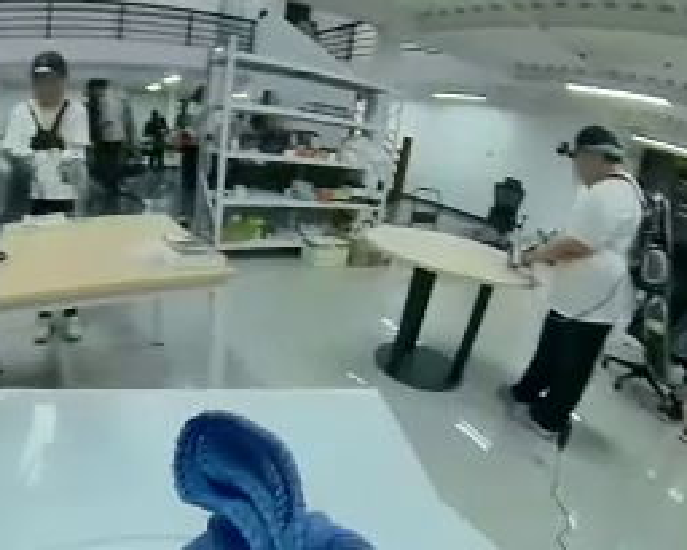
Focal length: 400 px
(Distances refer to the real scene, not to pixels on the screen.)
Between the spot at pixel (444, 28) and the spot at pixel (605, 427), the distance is 4.19 m.
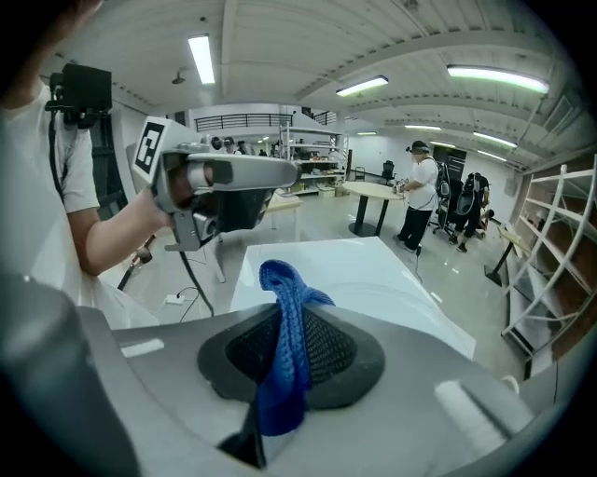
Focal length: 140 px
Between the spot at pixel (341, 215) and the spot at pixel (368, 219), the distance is 0.57 m.
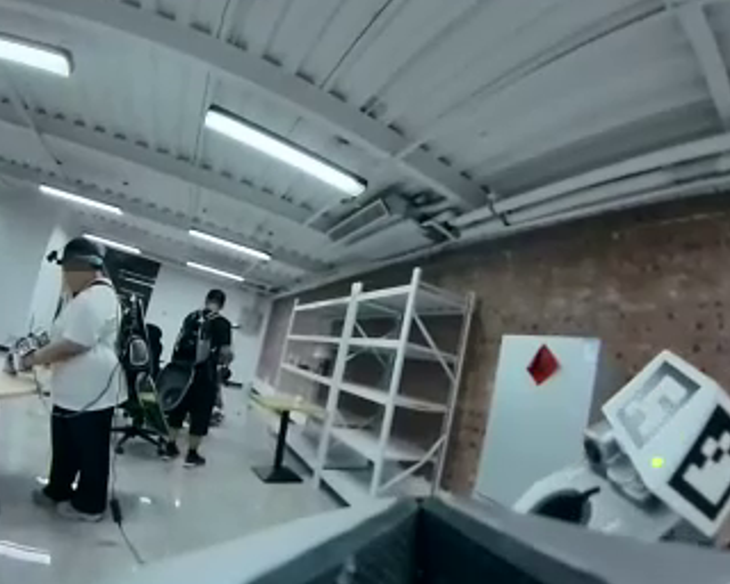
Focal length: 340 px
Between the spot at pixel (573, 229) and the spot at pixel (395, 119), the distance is 1.44 m.
